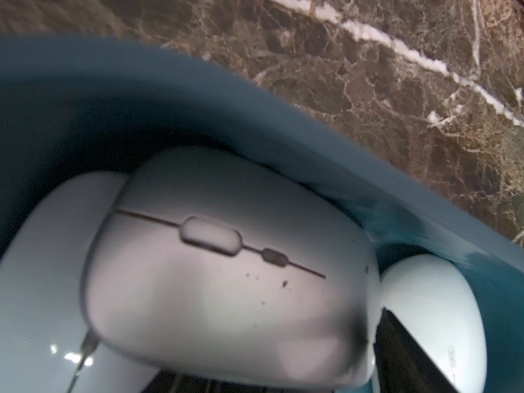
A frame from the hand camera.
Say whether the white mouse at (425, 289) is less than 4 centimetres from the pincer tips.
No.
